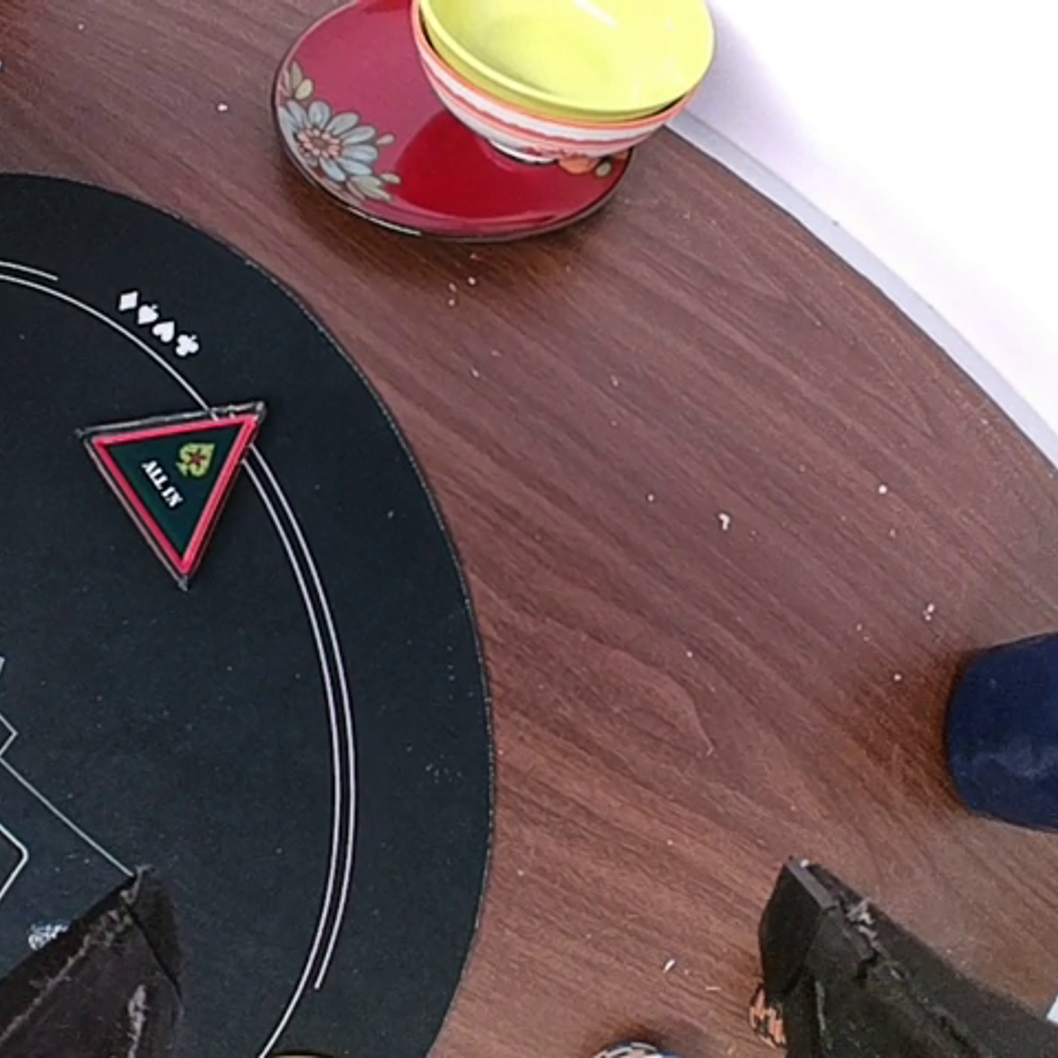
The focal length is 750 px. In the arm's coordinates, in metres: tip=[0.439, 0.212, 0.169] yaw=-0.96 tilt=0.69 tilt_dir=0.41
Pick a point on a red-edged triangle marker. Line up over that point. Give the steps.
Red-edged triangle marker: pixel (170, 468)
Where the gripper would land: (402, 805)
Offset right in the image: about -0.082 m
Offset up in the image: about 0.112 m
Image right, in the arm's axes = (cos(yaw), sin(yaw)) = (cos(-0.96), sin(-0.96)) = (0.574, -0.819)
Image up, in the arm's axes = (-sin(yaw), cos(yaw)) = (0.819, 0.574)
Move = offset right * image right + offset up * image up = -0.082 * (0.574, -0.819) + 0.112 * (0.819, 0.574) = (0.045, 0.131) m
Target = tip + move = (0.439, 0.212) + (0.045, 0.131) = (0.484, 0.343) m
Length of the move = sqrt(0.045^2 + 0.131^2) = 0.139 m
Already lined up (within 0.02 m)? 0.139 >= 0.02, so no
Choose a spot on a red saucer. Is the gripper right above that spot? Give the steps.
Red saucer: pixel (371, 133)
Where the gripper would land: (402, 805)
Offset right in the image: about -0.019 m
Offset up in the image: about 0.265 m
Image right, in the arm's axes = (cos(yaw), sin(yaw)) = (cos(-0.96), sin(-0.96)) = (0.574, -0.819)
Image up, in the arm's axes = (-sin(yaw), cos(yaw)) = (0.819, 0.574)
Move = offset right * image right + offset up * image up = -0.019 * (0.574, -0.819) + 0.265 * (0.819, 0.574) = (0.206, 0.168) m
Target = tip + move = (0.439, 0.212) + (0.206, 0.168) = (0.645, 0.380) m
Length of the move = sqrt(0.206^2 + 0.168^2) = 0.266 m
Lined up (within 0.02 m)? 0.266 >= 0.02, so no
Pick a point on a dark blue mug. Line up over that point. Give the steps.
Dark blue mug: pixel (1056, 715)
Where the gripper would land: (402, 805)
Offset right in the image: about 0.230 m
Offset up in the image: about 0.013 m
Image right, in the arm's axes = (cos(yaw), sin(yaw)) = (cos(-0.96), sin(-0.96)) = (0.574, -0.819)
Image up, in the arm's axes = (-sin(yaw), cos(yaw)) = (0.819, 0.574)
Move = offset right * image right + offset up * image up = 0.230 * (0.574, -0.819) + 0.013 * (0.819, 0.574) = (0.143, -0.181) m
Target = tip + move = (0.439, 0.212) + (0.143, -0.181) = (0.582, 0.031) m
Length of the move = sqrt(0.143^2 + (-0.181)^2) = 0.231 m
Already lined up (within 0.02 m)? 0.231 >= 0.02, so no
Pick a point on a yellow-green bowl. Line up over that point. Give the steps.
Yellow-green bowl: pixel (591, 60)
Where the gripper would land: (402, 805)
Offset right in the image: about 0.069 m
Offset up in the image: about 0.283 m
Image right, in the arm's axes = (cos(yaw), sin(yaw)) = (cos(-0.96), sin(-0.96)) = (0.574, -0.819)
Image up, in the arm's axes = (-sin(yaw), cos(yaw)) = (0.819, 0.574)
Move = offset right * image right + offset up * image up = 0.069 * (0.574, -0.819) + 0.283 * (0.819, 0.574) = (0.271, 0.106) m
Target = tip + move = (0.439, 0.212) + (0.271, 0.106) = (0.710, 0.318) m
Length of the move = sqrt(0.271^2 + 0.106^2) = 0.291 m
Already lined up (within 0.02 m)? 0.291 >= 0.02, so no
